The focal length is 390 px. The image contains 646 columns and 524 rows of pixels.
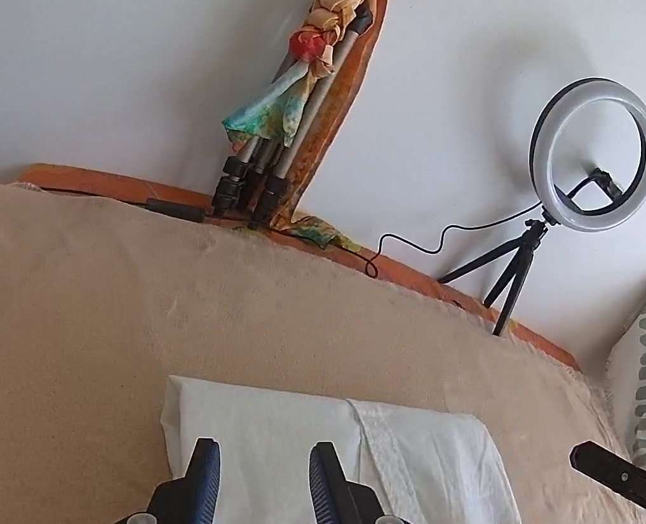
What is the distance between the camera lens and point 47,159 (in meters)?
0.41

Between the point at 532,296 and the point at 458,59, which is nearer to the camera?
the point at 458,59

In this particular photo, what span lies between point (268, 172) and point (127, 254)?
190 mm

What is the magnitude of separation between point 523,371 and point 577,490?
0.20 m

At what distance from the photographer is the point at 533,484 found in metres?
0.33

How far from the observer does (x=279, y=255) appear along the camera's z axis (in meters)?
0.43

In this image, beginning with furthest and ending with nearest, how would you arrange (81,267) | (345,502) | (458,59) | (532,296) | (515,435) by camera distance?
(532,296) → (458,59) → (515,435) → (81,267) → (345,502)

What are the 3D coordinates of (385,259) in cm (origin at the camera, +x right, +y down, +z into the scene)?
(9.3, -0.5, 58.3)

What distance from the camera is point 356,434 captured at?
238 mm

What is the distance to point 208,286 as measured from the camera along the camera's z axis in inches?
12.95

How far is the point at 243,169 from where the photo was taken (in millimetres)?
424

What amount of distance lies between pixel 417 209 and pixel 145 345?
1.400 ft

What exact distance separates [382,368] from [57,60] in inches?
19.80

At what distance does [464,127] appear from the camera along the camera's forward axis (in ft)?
1.61

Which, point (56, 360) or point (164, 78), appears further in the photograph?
point (164, 78)

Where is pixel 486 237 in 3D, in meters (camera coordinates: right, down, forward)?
(0.268, -0.050, 0.603)

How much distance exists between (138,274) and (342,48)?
300 millimetres

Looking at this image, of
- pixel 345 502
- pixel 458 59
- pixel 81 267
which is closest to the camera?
pixel 345 502

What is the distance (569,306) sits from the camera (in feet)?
2.43

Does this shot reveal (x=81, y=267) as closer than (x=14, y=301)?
No

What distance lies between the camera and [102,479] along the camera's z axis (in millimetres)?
156

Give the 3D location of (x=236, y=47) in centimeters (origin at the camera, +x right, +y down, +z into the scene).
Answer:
(-8.5, -25.0, 39.3)

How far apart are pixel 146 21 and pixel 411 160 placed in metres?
0.37
